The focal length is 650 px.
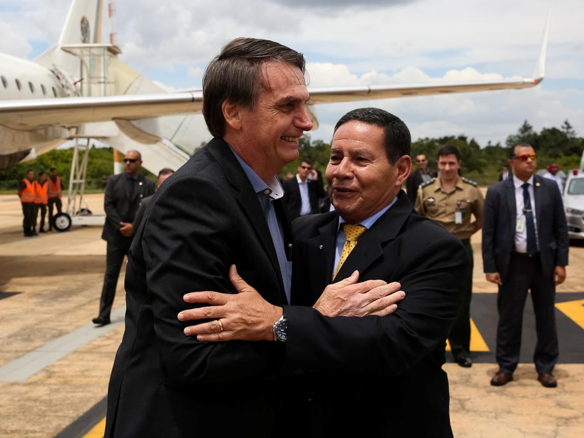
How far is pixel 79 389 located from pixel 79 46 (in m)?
13.1

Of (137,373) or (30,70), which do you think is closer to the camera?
(137,373)

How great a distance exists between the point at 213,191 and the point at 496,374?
4.44 meters

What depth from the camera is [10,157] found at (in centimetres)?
1361

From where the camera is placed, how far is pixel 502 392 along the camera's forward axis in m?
5.12

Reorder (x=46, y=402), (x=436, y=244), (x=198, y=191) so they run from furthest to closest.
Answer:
(x=46, y=402), (x=436, y=244), (x=198, y=191)

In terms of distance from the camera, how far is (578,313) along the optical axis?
310 inches

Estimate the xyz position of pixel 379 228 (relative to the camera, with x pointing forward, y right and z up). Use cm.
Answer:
(203, 27, -3)

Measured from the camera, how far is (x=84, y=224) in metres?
20.3

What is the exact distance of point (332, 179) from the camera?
83.2 inches

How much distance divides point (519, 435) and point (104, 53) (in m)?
15.6

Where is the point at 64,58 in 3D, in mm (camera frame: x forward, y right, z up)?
(20386, -7151, 5067)

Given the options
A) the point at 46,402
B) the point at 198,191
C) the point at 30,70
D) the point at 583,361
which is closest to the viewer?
the point at 198,191

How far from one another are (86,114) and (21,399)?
7.95 meters

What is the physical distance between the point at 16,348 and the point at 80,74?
50.4 feet

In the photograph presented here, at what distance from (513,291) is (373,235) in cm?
379

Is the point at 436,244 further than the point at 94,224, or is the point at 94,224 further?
the point at 94,224

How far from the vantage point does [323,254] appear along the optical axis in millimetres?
2093

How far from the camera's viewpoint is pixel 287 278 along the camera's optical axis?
183cm

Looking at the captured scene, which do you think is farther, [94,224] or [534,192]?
[94,224]

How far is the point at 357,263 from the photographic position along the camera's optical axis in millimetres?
1933

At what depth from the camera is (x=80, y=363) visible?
591 centimetres

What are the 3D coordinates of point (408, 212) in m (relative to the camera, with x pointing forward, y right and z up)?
(2.09, 0.37, 0.02)
